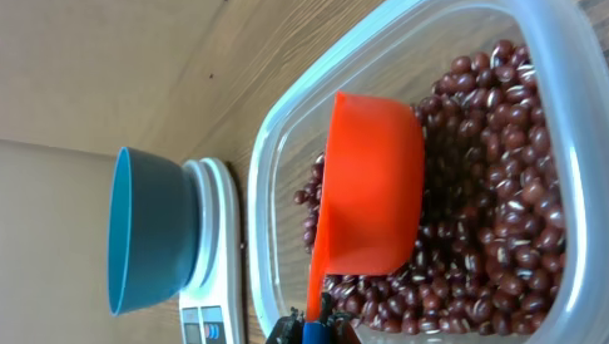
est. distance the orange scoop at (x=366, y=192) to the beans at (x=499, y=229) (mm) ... 42
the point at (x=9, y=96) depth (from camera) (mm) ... 765
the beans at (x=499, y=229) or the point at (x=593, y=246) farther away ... beans at (x=499, y=229)
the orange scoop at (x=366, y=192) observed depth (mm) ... 120
